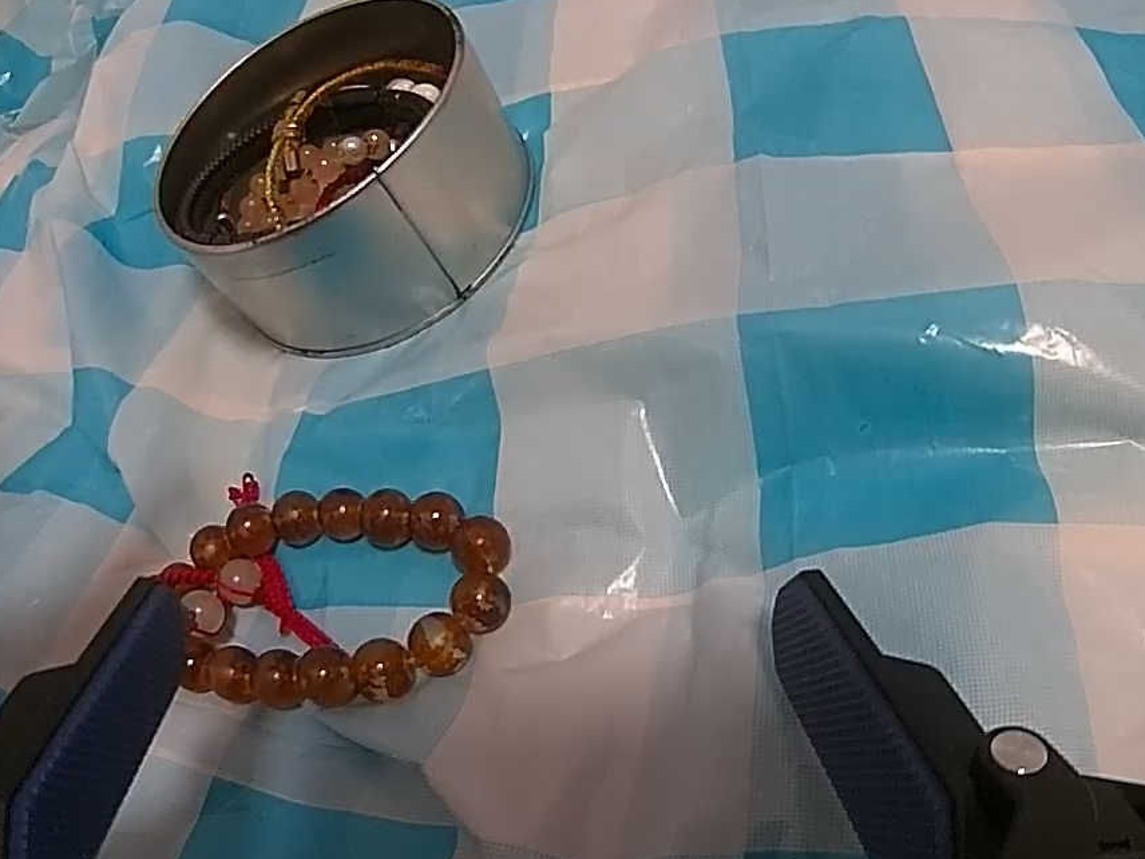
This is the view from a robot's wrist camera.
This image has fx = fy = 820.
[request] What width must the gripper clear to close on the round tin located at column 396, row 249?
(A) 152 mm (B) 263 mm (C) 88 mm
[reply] C
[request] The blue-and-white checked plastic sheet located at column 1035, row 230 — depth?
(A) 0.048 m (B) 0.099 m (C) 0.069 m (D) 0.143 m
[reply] D
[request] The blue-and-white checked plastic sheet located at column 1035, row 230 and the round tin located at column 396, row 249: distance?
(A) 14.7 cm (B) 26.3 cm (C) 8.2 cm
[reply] A
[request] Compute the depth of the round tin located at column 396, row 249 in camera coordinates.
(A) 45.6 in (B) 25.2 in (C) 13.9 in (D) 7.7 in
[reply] D
